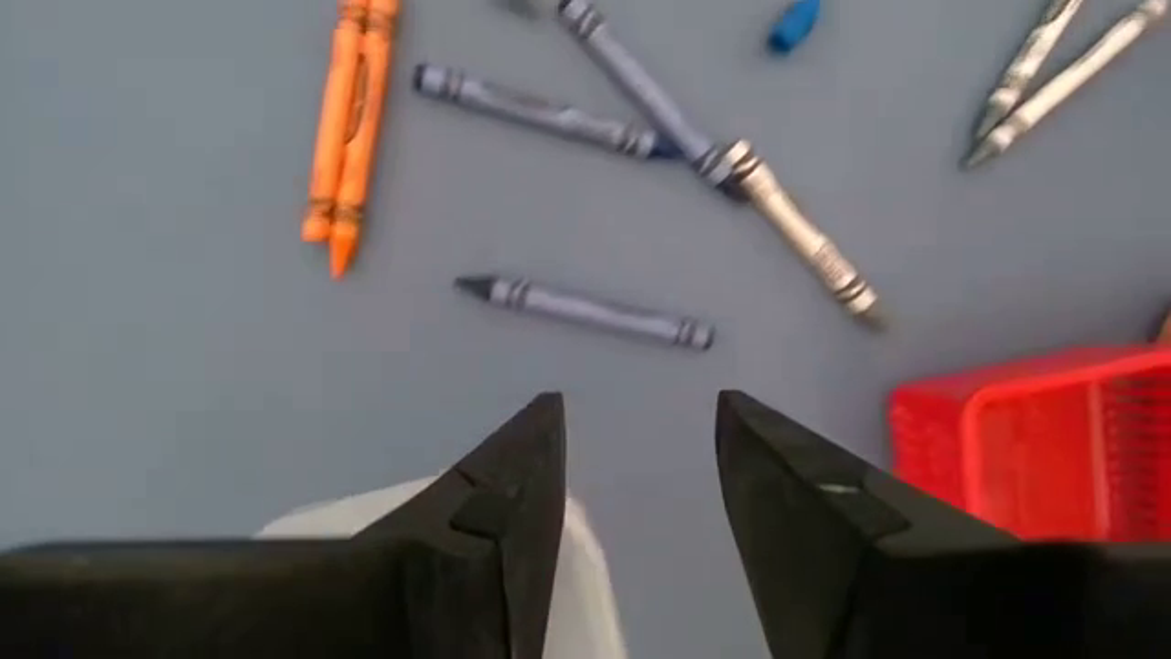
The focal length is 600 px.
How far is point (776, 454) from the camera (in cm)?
7.9
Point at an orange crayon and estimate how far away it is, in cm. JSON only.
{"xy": [319, 200], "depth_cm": 19.0}
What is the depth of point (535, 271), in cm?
20.8
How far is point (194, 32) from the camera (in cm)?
18.7
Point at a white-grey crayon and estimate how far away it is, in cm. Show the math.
Location: (509, 293)
Opposite edges: (456, 280), (713, 339)
Apparent size = sqrt((713 - 456)^2 + (339 - 280)^2) = 264 px
Physical size ≈ 9.3 cm
Distance from the camera = focal length * physical size / apparent size = 600 * 9.3 / 264 = 21.1 cm
